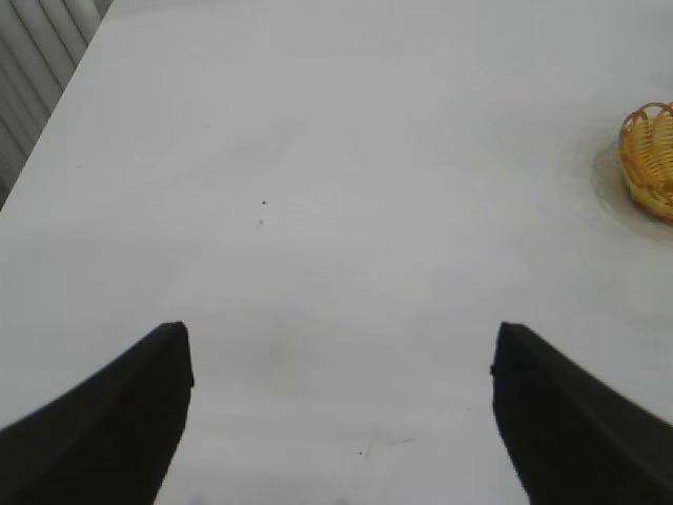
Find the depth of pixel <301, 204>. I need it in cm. 41.8 centimetres, roughly.
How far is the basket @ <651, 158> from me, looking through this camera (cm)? About 41.2 centimetres.
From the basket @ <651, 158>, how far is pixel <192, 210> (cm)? They're about 34.8 centimetres apart.
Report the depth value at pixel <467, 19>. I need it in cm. Looks like 57.3 centimetres.
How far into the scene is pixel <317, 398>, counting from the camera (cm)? That's 32.8 centimetres.
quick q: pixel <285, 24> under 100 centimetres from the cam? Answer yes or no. yes
